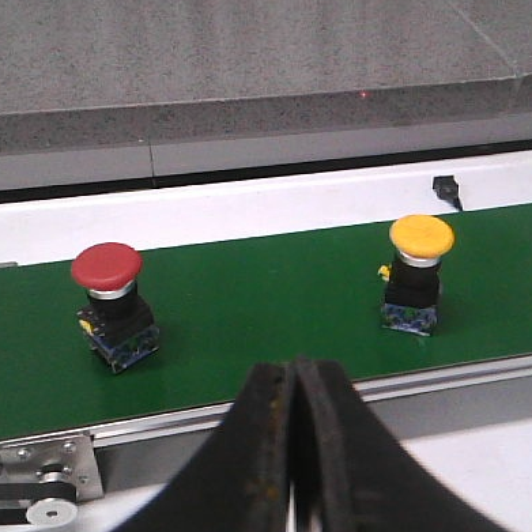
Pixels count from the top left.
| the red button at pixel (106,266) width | 0.04 metres |
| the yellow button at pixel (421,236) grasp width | 0.04 metres |
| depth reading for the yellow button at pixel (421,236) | 0.40 metres |
